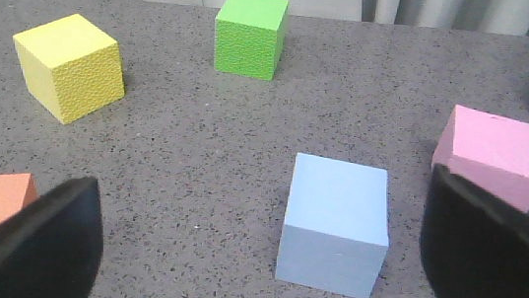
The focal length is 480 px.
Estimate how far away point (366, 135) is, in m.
0.43
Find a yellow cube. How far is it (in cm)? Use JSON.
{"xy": [69, 59], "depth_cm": 38.6}
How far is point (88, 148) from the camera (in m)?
0.40
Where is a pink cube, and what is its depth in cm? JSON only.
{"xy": [492, 150], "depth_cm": 34.3}
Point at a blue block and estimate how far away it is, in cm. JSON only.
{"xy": [334, 239], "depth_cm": 28.1}
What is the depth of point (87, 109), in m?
0.42
